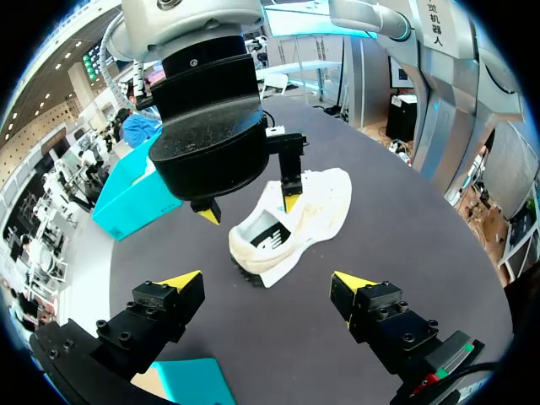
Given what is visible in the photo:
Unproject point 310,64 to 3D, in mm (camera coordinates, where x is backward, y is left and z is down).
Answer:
(-1854, -584, -1982)

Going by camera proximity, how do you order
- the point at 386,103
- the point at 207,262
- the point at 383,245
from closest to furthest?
the point at 383,245, the point at 207,262, the point at 386,103

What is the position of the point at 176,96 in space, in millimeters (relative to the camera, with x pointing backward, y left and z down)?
(-87, 58, -70)

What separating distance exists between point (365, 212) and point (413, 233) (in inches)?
4.91

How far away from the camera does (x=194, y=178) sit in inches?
3.10

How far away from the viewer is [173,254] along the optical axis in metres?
0.379

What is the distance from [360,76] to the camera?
1302mm

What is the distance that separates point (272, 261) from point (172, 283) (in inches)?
7.40

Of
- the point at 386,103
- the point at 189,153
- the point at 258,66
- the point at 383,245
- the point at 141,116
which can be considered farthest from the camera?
the point at 258,66

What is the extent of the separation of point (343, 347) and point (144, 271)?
47.0 cm

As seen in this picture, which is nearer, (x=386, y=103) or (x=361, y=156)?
(x=361, y=156)

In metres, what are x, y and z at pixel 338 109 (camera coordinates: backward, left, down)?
(-2.209, -1.043, -1.441)

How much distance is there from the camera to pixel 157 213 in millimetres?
461

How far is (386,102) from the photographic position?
1608mm

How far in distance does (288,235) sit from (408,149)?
7.010 feet

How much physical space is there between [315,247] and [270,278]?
0.104 m

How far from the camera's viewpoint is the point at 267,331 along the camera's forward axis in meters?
0.243

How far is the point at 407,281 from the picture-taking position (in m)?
0.231

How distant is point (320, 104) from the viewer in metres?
2.656

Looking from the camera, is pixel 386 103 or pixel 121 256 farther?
pixel 386 103

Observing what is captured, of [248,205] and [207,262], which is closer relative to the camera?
[207,262]

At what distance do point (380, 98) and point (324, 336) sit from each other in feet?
7.769

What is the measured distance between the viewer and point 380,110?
1.702 m
